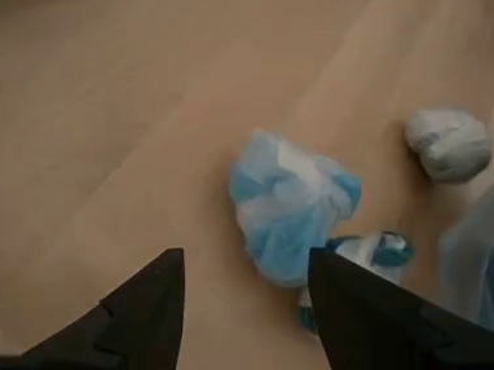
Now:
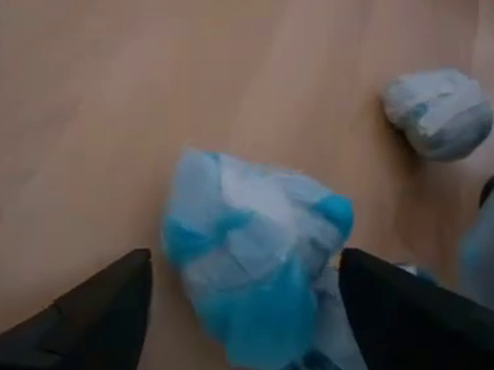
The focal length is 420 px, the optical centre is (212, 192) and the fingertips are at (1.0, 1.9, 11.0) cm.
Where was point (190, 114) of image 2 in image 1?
[260, 108]
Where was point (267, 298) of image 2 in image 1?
[293, 228]
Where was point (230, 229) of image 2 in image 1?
[277, 182]
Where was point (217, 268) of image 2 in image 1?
[265, 206]
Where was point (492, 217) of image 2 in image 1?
[467, 220]
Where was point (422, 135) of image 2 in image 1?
[430, 157]
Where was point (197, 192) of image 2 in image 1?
[260, 154]
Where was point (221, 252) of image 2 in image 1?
[269, 196]
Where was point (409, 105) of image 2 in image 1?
[424, 133]
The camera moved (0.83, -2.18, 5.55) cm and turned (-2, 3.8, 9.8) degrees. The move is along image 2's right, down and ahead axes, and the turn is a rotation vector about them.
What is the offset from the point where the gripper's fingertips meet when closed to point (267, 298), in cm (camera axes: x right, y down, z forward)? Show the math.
In image 1: (293, 228)
Lens distortion: small
Corrected for the turn = (293, 228) rotated by (2, -3.8, -9.8) degrees = (268, 201)
Shift in y = 201 - 298 = -97 px
Pixels from centre = 201 - 192 = 9 px
Depth = (focal length · move down - pixels from centre · move ahead) / shift = (420 · (-2.18) - 9 · 5.55) / (-97) = (-915.6 - 49.95) / (-97) = -965.55 / (-97) = 10.0 cm
Right of the camera = (x - centre x) · depth / focal length = (267 - 212) · 10.0 / 420 = 1.3 cm
Down from the camera = (y - centre y) · depth / focal length = (298 - 192) · 10.0 / 420 = 2.5 cm
Offset = (right, down, depth) - fingertips = (1.3, 2.5, 10.0) - (1.0, 1.9, 11.0) = (0.3, 0.6, -1.0) cm
If I closed now, would that point be between the fingertips? yes
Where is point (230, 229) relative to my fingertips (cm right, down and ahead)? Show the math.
In image 1: (277, 182)
Lens distortion: small
Corrected for the turn = (277, 182) rotated by (2, -3.8, -9.8) degrees = (245, 159)
Shift in y = 159 - 229 = -70 px
Pixels from centre = 159 - 192 = -33 px
Depth = (focal length · move down - pixels from centre · move ahead) / shift = (420 · (-2.18) - (-33) · 5.55) / (-70) = (-915.6 - (-183.15)) / (-70) = -732.45 / (-70) = 10.5 cm
Right of the camera = (x - centre x) · depth / focal length = (230 - 212) · 10.5 / 420 = 0.5 cm
Down from the camera = (y - centre y) · depth / focal length = (229 - 192) · 10.5 / 420 = 0.9 cm
Offset = (right, down, depth) - fingertips = (0.5, 0.9, 10.5) - (1.0, 1.9, 11.0) = (-0.5, -1.0, -0.5) cm
If I closed now, would that point be between the fingertips? maybe
